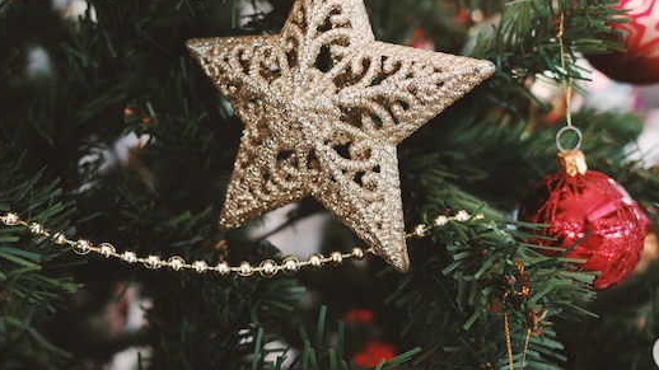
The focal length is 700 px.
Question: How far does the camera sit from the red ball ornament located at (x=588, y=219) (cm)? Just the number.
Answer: 30.7

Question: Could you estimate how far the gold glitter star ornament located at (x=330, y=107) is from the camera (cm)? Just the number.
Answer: 29.7

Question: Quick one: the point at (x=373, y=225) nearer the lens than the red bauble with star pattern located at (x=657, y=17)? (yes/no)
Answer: Yes

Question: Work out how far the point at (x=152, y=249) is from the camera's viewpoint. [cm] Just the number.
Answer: 32.1

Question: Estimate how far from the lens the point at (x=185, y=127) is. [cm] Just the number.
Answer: 32.7

